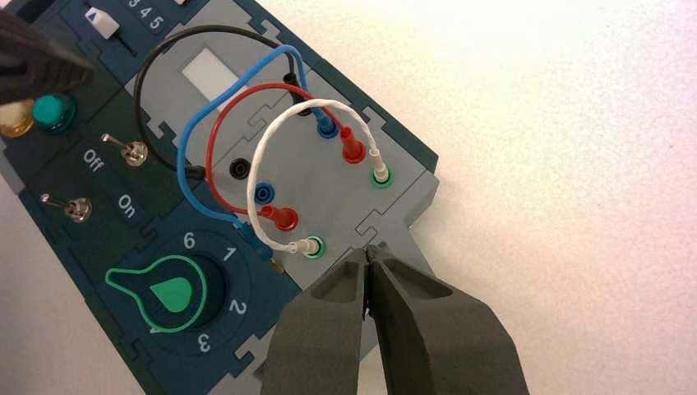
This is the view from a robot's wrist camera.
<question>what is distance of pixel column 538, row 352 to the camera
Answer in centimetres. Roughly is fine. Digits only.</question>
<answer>25</answer>
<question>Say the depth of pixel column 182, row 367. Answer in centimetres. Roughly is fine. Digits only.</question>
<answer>20</answer>
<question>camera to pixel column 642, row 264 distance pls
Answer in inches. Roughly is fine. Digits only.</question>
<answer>10</answer>
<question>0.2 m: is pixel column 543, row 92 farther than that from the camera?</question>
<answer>yep</answer>
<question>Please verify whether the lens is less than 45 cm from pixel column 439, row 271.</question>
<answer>yep</answer>
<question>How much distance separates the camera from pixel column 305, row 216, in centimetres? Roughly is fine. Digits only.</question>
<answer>21</answer>
